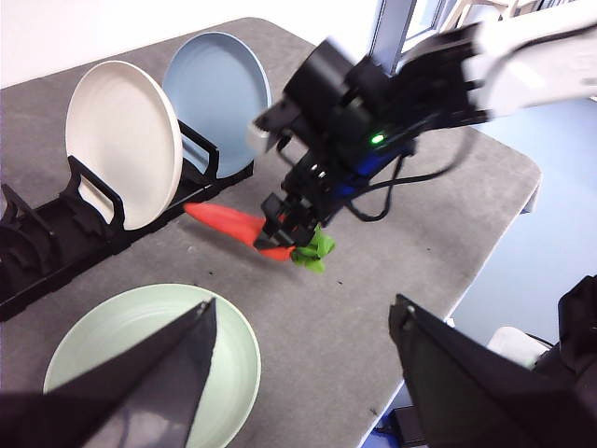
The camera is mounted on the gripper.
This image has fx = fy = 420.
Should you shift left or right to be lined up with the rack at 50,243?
Left
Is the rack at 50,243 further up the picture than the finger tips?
Yes
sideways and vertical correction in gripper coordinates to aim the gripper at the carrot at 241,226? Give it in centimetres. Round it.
Left 8cm / down 11cm
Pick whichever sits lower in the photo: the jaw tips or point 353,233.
The jaw tips
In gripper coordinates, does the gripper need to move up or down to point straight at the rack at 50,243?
Down
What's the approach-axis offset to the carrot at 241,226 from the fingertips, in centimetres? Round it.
37cm
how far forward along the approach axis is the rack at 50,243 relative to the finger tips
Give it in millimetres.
305mm
